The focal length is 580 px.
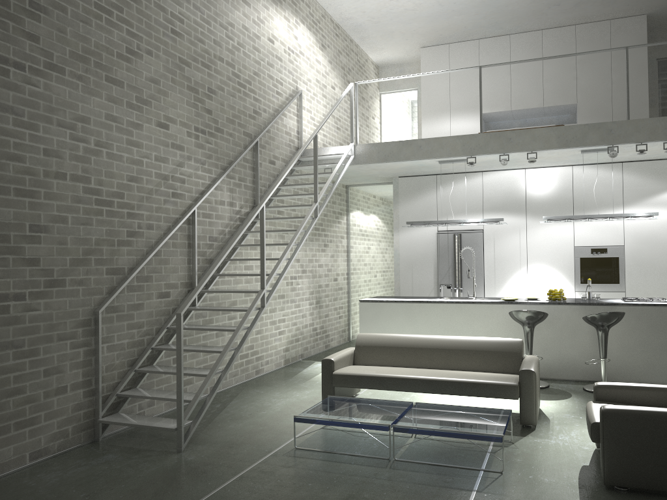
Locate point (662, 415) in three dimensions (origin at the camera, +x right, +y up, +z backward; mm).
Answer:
(2103, -1054, -3689)

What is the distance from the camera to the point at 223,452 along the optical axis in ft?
15.2

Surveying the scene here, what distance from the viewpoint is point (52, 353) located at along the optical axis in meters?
4.62

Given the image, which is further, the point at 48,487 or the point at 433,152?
the point at 433,152

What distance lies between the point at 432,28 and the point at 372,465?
9.16m

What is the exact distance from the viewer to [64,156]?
477cm

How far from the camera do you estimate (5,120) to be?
14.0ft

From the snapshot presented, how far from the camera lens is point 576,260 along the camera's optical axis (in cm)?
897

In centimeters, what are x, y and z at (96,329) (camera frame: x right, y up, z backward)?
(-206, -69, -501)

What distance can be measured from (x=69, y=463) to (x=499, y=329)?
5.26 meters

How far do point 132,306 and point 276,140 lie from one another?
12.3ft

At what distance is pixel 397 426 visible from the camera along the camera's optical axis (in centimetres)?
441

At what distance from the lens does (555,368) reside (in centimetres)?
730

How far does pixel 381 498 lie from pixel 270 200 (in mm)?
5086

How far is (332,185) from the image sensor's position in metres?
8.02

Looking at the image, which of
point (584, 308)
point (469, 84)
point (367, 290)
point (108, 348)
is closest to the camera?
point (108, 348)

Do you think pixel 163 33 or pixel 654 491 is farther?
pixel 163 33

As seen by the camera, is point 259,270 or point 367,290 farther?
point 367,290

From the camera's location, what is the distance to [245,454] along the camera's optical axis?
4.61 metres

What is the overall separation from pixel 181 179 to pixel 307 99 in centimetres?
383

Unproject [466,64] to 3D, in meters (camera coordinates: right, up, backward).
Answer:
(2.70, 3.78, -11.76)

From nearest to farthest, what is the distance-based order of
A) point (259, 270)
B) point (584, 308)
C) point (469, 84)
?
1. point (584, 308)
2. point (259, 270)
3. point (469, 84)

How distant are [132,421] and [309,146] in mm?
5717
